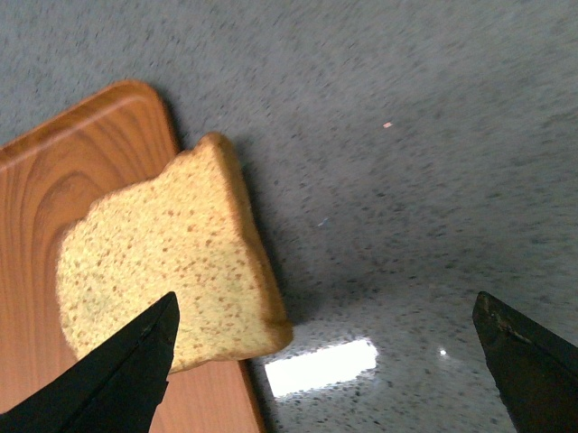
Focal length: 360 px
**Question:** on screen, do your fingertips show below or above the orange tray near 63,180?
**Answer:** below

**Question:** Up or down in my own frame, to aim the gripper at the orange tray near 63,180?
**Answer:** down

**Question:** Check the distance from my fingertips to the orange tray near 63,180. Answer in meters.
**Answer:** 0.227 m

